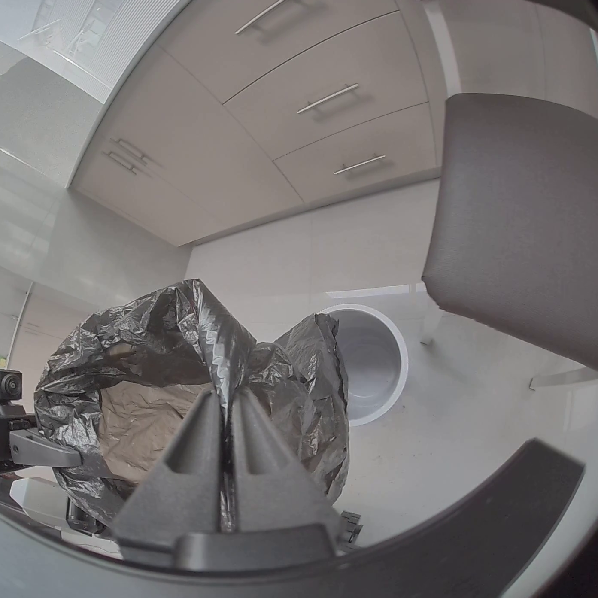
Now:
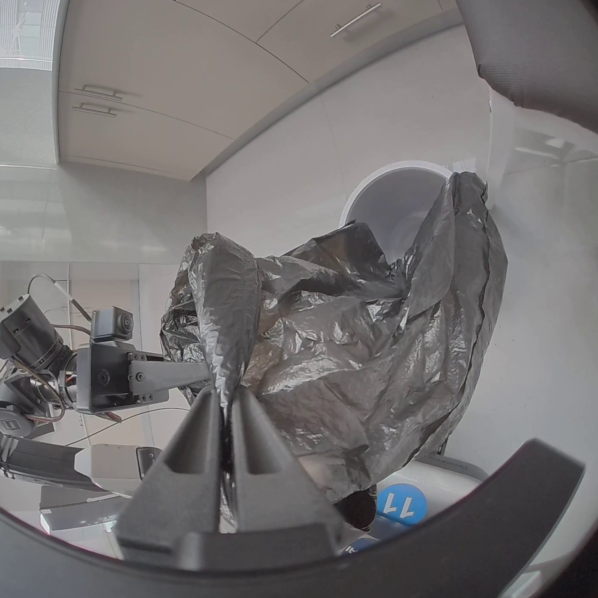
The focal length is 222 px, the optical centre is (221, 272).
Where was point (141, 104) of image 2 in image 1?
[160, 173]
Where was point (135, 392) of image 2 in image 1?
moved
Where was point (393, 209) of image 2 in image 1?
[343, 333]
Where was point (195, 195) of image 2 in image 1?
[178, 261]
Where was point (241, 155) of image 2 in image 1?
[229, 241]
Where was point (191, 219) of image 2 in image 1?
[167, 282]
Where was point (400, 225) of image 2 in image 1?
[346, 344]
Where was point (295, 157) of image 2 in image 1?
[275, 260]
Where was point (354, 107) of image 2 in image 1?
[335, 232]
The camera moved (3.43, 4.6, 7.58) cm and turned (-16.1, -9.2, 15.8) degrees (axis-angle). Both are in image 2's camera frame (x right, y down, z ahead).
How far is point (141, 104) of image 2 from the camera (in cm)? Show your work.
In image 1: (160, 173)
Lens distortion: too large to triangulate
Depth ≈ 58.8 cm
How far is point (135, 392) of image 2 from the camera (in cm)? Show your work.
In image 1: it moved, so can't triangulate
Depth ≈ 16.6 cm
